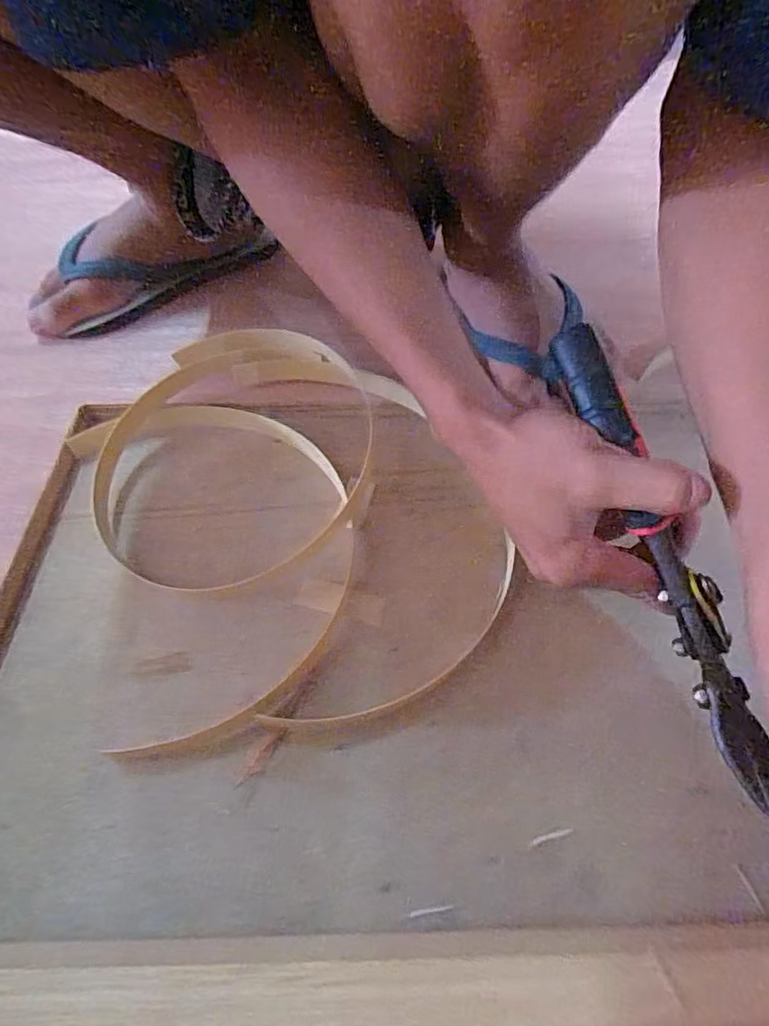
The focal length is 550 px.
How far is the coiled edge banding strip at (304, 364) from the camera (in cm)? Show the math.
Opposite edges: (279, 329), (279, 738)
Physical span ≈ 29.4 cm
Span in the image = 738 - 329 = 409 px
Distance from the camera = focal length × physical span / span in the image = 550 × 29.4 / 409 = 39.5 cm
